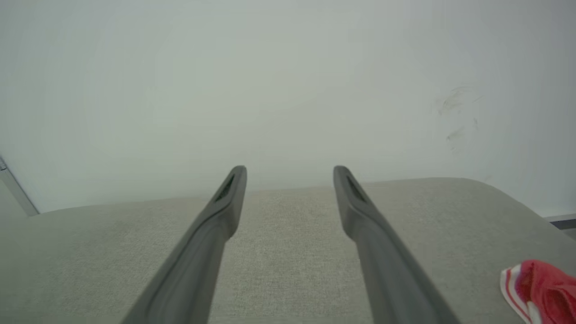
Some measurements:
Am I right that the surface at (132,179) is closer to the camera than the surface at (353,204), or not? No.
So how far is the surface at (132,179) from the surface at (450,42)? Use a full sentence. The actual distance between the surface at (132,179) and the surface at (450,42) is close to 37.0 inches.
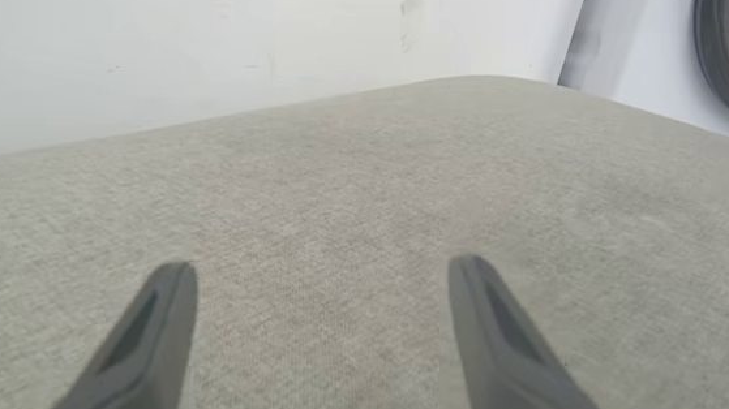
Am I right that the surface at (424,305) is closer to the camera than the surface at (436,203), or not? Yes.
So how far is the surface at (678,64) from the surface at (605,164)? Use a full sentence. The actual distance between the surface at (678,64) and the surface at (605,164) is close to 34.9 inches.
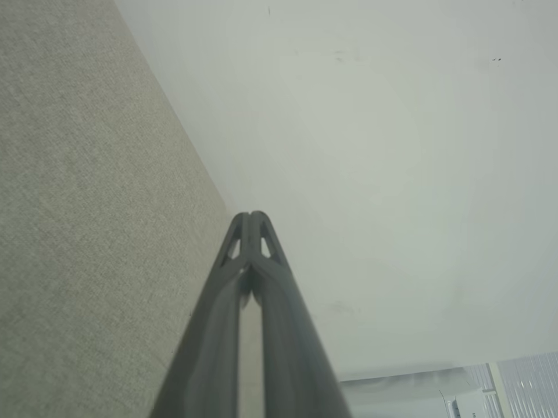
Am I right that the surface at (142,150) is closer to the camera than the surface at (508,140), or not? Yes.
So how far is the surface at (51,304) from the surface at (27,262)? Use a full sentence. The actual distance between the surface at (51,304) and the surface at (27,262) is close to 1.0 inches.
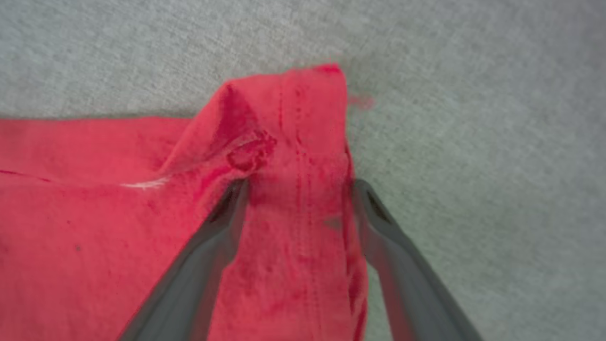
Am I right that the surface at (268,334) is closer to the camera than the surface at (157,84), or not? No.
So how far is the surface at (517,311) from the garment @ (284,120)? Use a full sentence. The actual distance between the surface at (517,311) and the garment @ (284,120) is close to 5.7 inches.
